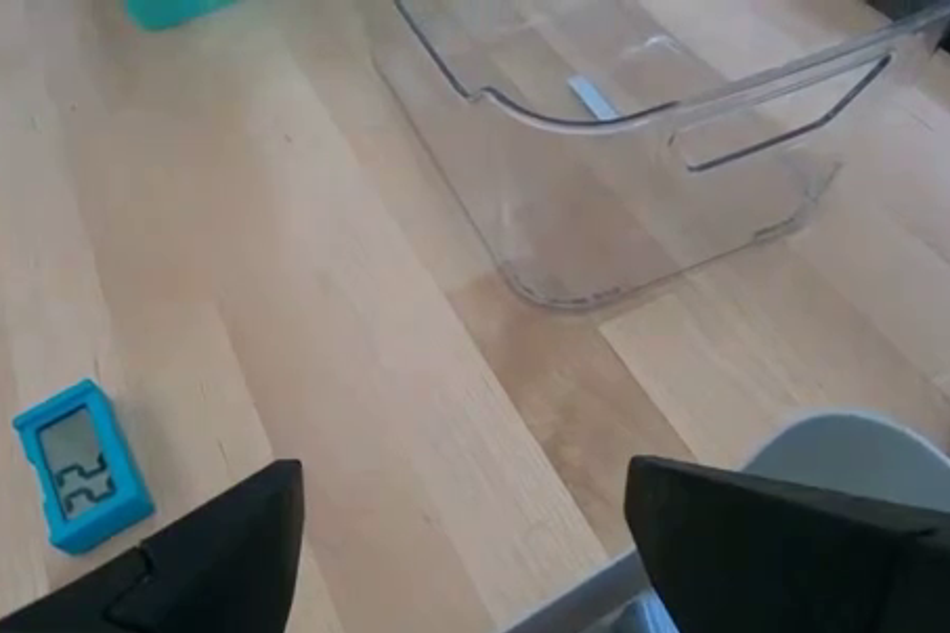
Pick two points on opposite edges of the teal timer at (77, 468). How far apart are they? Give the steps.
True size ≈ 3.5 cm
Edges: (41, 484), (128, 448)
Size in pixels = sqrt((128 - 41)^2 + (484 - 448)^2) = 94 px
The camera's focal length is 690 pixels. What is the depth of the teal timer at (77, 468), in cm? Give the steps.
Distance from the camera = focal length * true size / size in pixels = 690 * 3.5 / 94 = 25.7 cm
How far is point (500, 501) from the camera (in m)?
0.250
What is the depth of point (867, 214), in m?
0.297
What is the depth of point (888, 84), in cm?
22.7
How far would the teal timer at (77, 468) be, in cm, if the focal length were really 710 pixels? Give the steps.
Distance from the camera = focal length * true size / size in pixels = 710 * 3.5 / 94 = 26.4 cm
